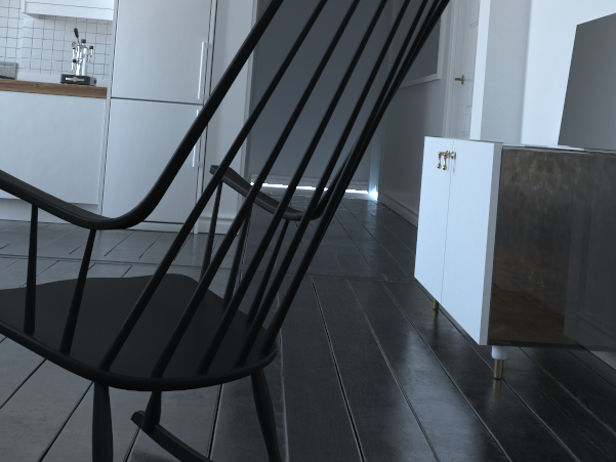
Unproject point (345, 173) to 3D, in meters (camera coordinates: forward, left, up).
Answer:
(1.49, -0.06, 0.10)

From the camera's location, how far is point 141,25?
560 cm

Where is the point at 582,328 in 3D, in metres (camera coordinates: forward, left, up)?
(8.12, -2.46, -0.87)

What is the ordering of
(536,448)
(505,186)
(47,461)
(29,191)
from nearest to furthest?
(29,191) → (47,461) → (536,448) → (505,186)

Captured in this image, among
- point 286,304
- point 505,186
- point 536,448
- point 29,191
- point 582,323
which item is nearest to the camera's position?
point 29,191

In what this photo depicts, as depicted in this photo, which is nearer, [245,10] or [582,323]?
[245,10]

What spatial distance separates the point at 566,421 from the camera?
2.48 meters

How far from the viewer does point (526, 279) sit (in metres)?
7.43

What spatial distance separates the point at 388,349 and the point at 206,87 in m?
3.01

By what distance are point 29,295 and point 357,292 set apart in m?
2.71

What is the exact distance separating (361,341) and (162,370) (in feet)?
5.88

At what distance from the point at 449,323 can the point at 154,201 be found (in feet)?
8.01

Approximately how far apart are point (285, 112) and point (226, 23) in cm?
486

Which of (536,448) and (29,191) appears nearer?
(29,191)

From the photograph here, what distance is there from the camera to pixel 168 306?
1827 millimetres

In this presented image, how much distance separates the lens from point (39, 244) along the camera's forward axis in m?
4.90

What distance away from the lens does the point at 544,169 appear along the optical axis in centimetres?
753

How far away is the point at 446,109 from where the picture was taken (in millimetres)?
6117

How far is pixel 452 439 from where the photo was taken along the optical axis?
2.28 m

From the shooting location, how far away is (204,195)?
1.35 metres

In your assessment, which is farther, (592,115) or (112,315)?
(592,115)

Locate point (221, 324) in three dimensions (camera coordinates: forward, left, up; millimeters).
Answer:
(1503, 139, -149)

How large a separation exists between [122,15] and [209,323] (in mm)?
4224
